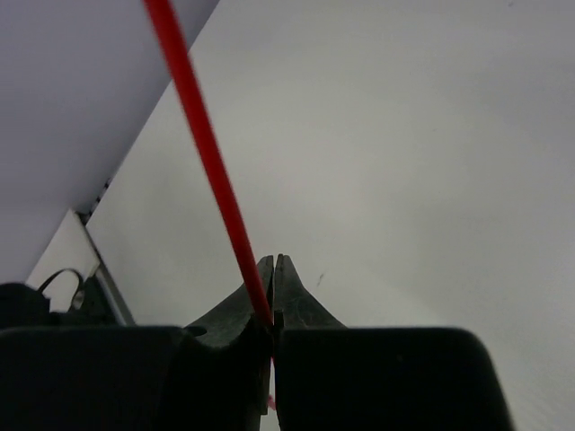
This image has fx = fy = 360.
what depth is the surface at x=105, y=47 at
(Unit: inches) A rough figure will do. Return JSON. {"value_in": 22}
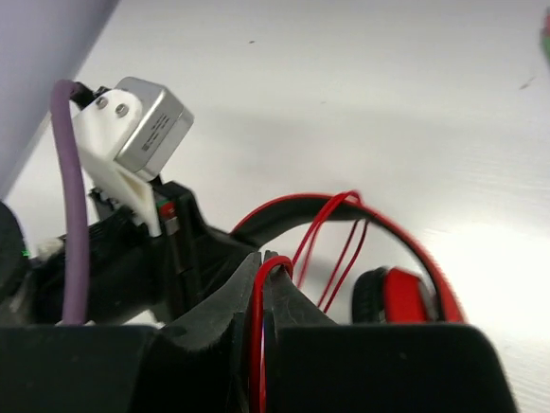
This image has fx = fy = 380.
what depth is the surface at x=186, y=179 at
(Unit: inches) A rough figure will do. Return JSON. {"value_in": 19}
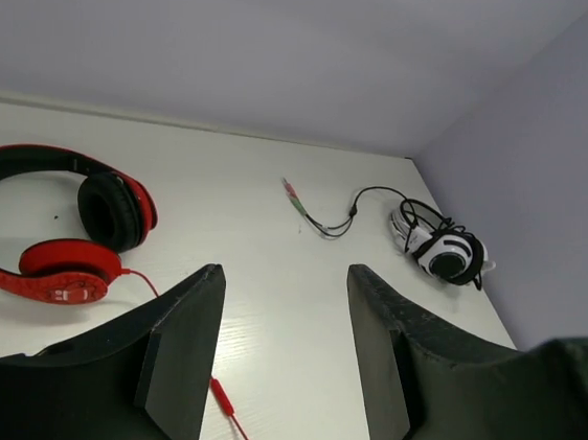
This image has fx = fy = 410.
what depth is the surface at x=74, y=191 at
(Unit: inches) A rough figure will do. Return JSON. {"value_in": 19}
